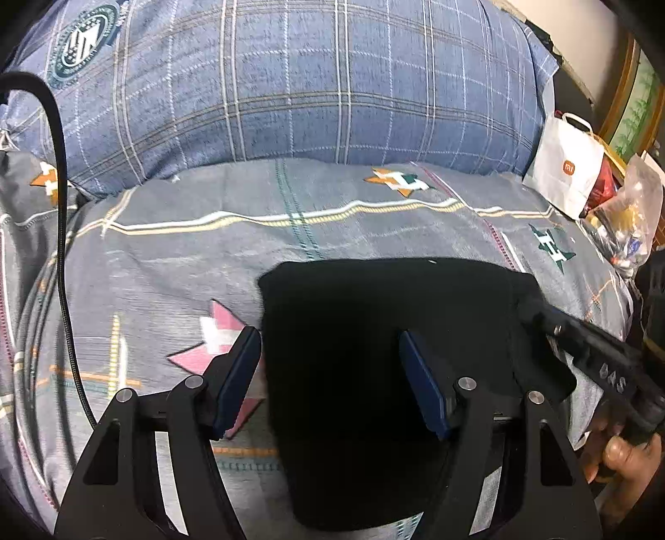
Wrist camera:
Based on this photo, what's the distance between pixel x=151, y=98 and the grey patterned bedsheet at x=187, y=257? Measure in millimeters. A rough figure will do. Answer: 245
So how far away from us is pixel x=112, y=311 in this picture? Measure in millimeters. A rough figure will do. Answer: 155
In this picture, how far from the camera is the large blue plaid pillow at x=291, y=83? Measure in millimeters. A rough figure will do. Answer: 279
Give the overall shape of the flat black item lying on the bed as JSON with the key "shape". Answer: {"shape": "roughly rectangular with rounded corners"}
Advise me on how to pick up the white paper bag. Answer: Lift it gently by its handle, keeping it upright so that nothing inside spills out.
How far off is pixel x=151, y=98 from whoever took this picture? Measure in millimeters. A rough figure will do. Answer: 218
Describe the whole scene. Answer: A dark piece of fabric lies on a grey bedsheet decorated with stars and coloured lines, with a blue checked pillow behind it. Two black gripper fingers reach in from the bottom, and a hand is holding another black device at the right. A white paper bag and a clear plastic bag sit in the background on the right.
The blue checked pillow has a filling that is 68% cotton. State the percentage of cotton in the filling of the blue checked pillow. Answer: The filling of the blue checked pillow is 68% cotton.
